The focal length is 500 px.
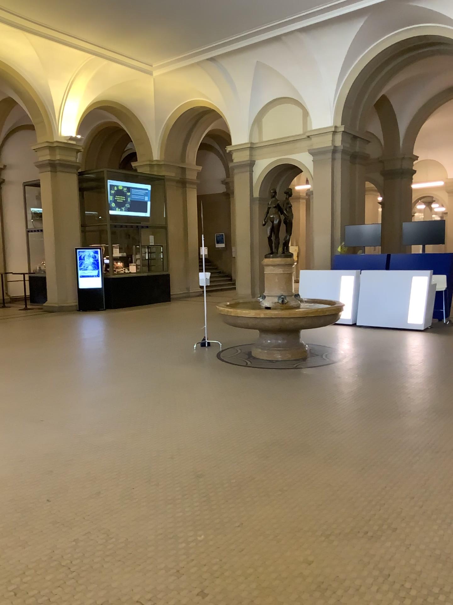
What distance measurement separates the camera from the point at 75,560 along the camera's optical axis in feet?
8.62

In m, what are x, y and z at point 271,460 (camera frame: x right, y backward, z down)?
(0.35, -3.81, 1.25)

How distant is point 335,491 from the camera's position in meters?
3.29

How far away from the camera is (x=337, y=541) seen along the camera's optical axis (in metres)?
2.74

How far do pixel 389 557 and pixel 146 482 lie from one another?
167cm

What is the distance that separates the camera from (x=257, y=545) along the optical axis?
2.72 metres

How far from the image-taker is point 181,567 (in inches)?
101

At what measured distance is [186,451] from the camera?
4016 millimetres

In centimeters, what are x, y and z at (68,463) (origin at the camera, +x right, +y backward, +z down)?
(-120, -383, 128)

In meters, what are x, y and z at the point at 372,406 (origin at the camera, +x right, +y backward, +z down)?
(1.44, -4.91, 1.08)

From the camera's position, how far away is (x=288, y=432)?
4371mm

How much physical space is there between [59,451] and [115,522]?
50.4 inches

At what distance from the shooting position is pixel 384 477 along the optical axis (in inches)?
137

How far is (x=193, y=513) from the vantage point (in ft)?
10.1
